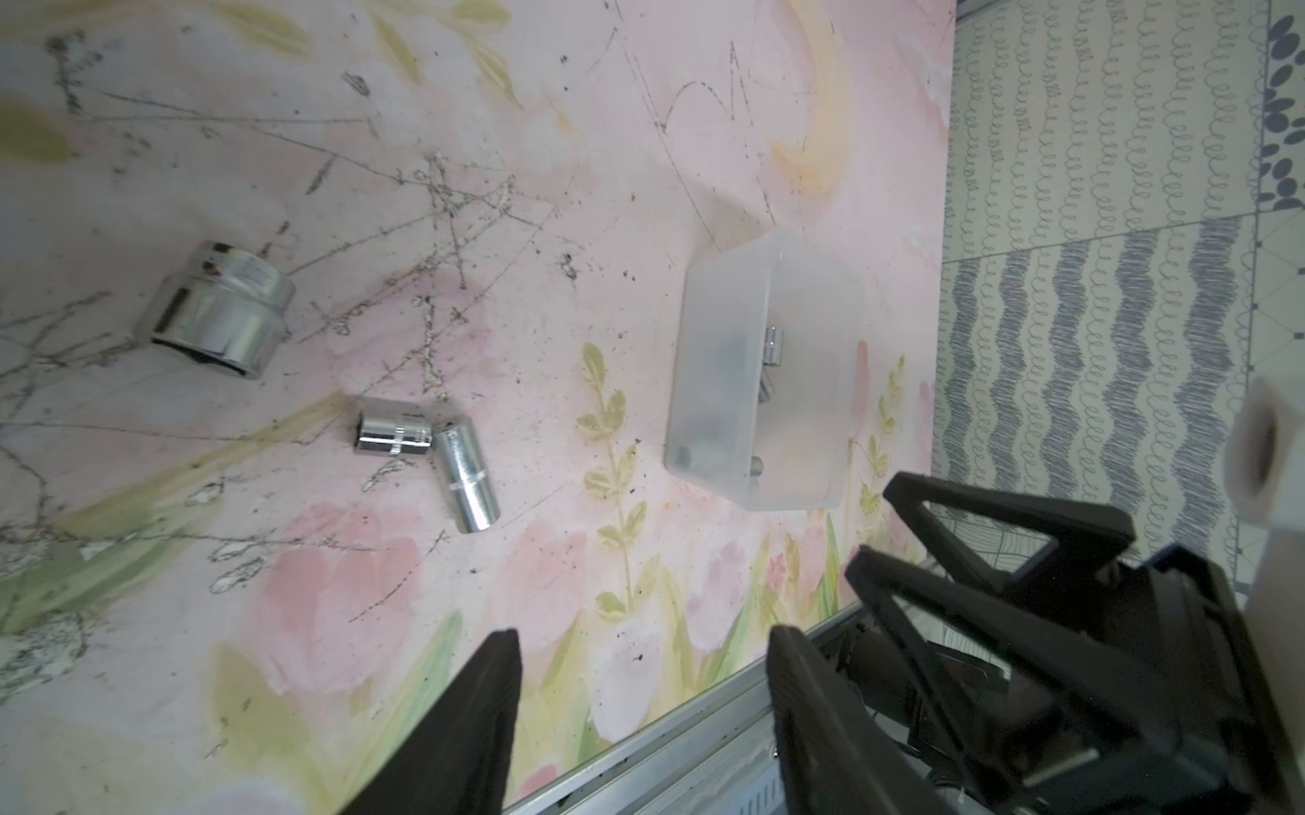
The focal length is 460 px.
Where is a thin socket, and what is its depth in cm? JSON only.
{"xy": [455, 437], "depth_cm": 19.4}
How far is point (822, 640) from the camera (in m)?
0.430
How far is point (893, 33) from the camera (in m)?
0.488
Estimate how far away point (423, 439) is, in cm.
18.8
